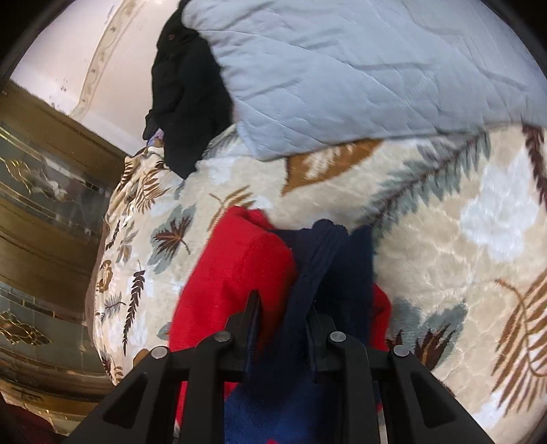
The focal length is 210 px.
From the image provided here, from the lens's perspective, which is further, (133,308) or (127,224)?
(127,224)

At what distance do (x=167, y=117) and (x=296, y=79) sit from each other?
34.8 cm

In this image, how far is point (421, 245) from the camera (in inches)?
6.10

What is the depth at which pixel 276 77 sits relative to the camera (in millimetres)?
173

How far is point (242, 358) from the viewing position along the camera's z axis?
0.233ft

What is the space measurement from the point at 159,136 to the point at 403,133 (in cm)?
61.4

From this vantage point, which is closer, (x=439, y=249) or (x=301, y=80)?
(x=439, y=249)

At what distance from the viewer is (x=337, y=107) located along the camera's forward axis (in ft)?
0.56

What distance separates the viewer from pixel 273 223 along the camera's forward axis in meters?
0.25

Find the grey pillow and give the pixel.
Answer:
[359, 67]

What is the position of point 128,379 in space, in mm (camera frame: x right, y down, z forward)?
(-52, 48, 47)

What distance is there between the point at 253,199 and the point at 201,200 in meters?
0.12

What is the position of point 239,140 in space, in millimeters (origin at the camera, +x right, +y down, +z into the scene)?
(-70, -184, 350)

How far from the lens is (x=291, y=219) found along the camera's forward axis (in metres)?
0.24

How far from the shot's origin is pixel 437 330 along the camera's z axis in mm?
126

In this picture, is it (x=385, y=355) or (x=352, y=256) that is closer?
(x=385, y=355)

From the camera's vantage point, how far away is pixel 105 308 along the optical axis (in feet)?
1.49

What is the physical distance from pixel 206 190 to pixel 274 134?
0.582 ft
